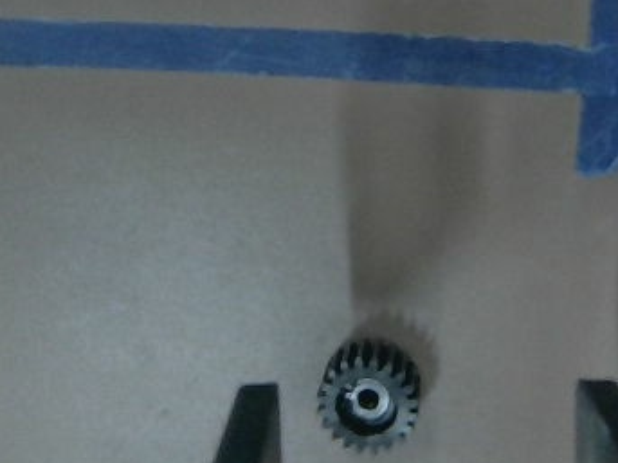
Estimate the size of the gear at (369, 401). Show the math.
Actual span: about 2.3 cm
Edges: (369, 339), (369, 447)
Span in pixels = 447 - 339 = 108 px
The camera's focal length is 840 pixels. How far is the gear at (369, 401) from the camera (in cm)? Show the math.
Distance from the camera = focal length * actual span / span in pixels = 840 * 2.3 / 108 = 17.9 cm
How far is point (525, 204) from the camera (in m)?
0.18
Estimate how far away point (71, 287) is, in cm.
19.0
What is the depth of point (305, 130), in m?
0.18
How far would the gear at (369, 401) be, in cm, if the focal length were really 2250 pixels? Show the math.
Distance from the camera = focal length * actual span / span in pixels = 2250 * 2.3 / 108 = 47.9 cm
